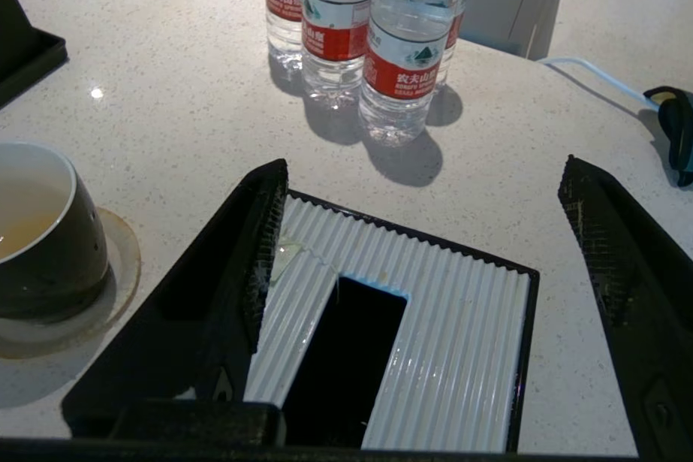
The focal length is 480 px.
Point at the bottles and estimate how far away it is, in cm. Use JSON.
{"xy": [402, 34], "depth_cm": 34.8}
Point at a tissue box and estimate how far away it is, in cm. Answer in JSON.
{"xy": [395, 342], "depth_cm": 18.3}
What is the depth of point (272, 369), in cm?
17.2
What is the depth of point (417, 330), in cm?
18.7
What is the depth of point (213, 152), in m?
0.417
